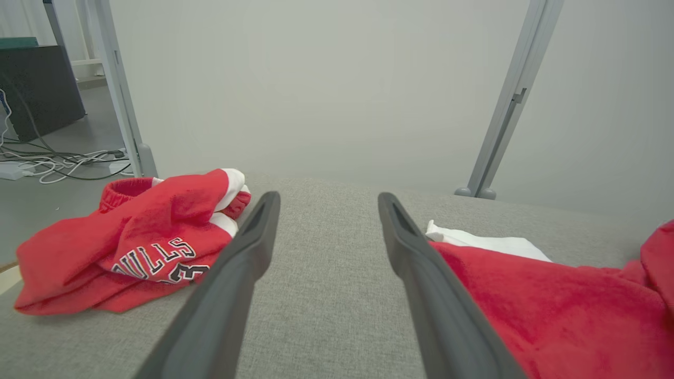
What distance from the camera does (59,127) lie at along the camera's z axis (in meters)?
1.447

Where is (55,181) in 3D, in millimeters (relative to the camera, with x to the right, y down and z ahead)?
(-1152, -5, 991)

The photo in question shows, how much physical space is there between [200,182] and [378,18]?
508mm

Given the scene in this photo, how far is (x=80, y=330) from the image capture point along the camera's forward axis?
0.176m

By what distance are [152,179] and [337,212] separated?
9.05 inches

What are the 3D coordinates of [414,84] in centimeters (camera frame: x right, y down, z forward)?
(17.5, -22.5, 58.6)

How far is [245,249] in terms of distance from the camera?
0.076 m

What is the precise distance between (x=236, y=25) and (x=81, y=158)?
1.123 meters

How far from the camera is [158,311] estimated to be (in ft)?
0.638

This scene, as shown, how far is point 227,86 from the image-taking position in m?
0.655

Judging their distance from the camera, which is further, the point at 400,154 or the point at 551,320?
the point at 400,154

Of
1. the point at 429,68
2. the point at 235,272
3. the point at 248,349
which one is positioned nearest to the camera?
the point at 235,272

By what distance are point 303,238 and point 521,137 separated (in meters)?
0.609

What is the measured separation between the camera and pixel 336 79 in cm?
60.8

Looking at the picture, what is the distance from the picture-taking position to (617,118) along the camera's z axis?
0.555 meters

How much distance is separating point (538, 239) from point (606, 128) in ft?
1.658

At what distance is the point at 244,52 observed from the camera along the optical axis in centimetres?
61.0

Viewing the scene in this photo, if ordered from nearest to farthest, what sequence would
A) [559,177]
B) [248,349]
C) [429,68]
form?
[248,349]
[429,68]
[559,177]

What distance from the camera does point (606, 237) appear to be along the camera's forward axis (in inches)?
12.38

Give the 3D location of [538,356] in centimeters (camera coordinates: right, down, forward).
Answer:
(13.9, 12.1, 17.2)

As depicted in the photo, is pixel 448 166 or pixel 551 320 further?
pixel 448 166

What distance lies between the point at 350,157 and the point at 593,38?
1.877 ft

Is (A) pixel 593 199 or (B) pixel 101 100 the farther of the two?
(B) pixel 101 100
